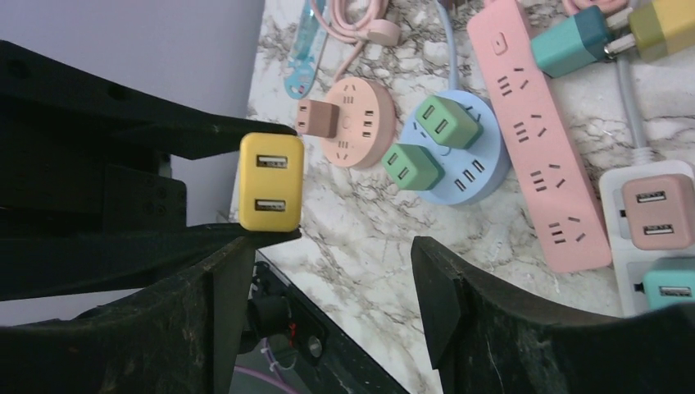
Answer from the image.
If someone looked at this image through the back of the sheet, on which side of the round pink socket hub at 358,147 would they see the teal charger at 568,47, right or left? Answer: left
An instruction says 'move ___ from the teal charger at 568,47 to reach the olive-yellow USB charger plug at 271,152' in the camera's view. Which word would make it wrong, right or left? Answer: right
Which direction would be a mistaken instruction for sliding from the olive-yellow USB charger plug at 271,152 over to the pink power strip at 546,160 in this image, left or right? Answer: left
Going to the pink power strip at 546,160 after the round pink socket hub at 358,147, would the gripper head left or right? Answer: right
With fake shallow focus locked on the nearest part of the scene, which of the round pink socket hub at 358,147 or the pink power strip at 546,160 would look softer? Answer: the round pink socket hub
Would an on-camera flash light the round pink socket hub at 358,147 less strongly than the teal charger at 568,47? Answer: yes
